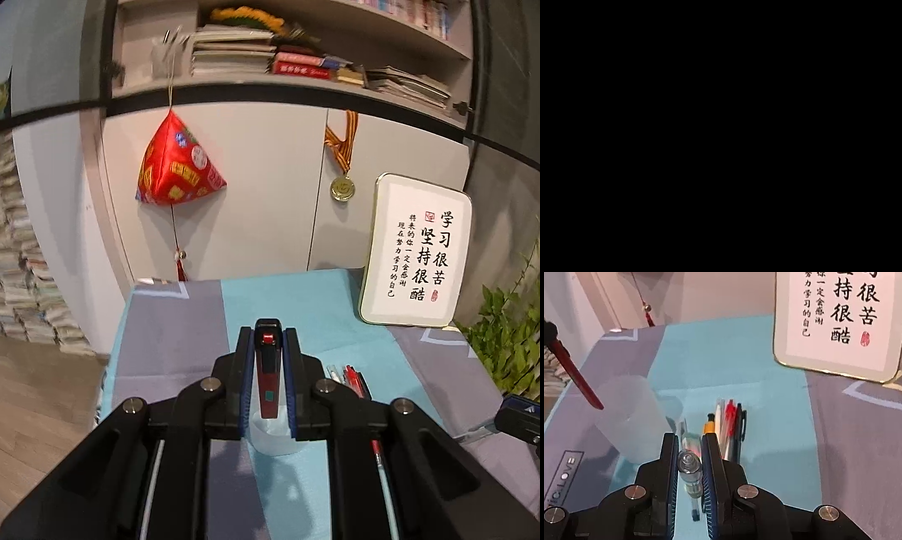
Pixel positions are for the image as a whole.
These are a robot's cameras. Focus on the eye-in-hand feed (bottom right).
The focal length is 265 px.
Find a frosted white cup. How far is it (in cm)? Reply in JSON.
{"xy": [632, 418], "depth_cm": 26.1}
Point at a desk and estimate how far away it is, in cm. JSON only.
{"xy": [726, 353], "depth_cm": 43.9}
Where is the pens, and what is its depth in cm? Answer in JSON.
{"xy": [730, 427], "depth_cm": 31.6}
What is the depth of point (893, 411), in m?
0.268
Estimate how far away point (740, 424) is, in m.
0.322
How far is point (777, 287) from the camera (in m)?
0.349
